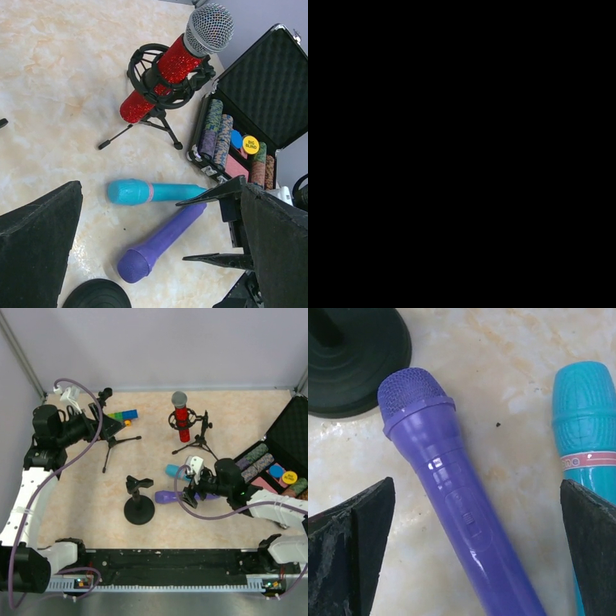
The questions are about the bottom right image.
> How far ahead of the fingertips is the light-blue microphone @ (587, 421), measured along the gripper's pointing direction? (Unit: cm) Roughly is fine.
roughly 5 centimetres
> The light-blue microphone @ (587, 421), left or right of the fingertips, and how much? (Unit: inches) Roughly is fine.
3 inches right
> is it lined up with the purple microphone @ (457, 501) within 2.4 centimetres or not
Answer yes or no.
no
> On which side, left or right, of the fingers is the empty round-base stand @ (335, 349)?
left
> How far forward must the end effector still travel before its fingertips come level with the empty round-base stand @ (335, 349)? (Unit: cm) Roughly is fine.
roughly 12 centimetres
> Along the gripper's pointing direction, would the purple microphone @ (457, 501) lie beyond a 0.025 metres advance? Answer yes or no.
no
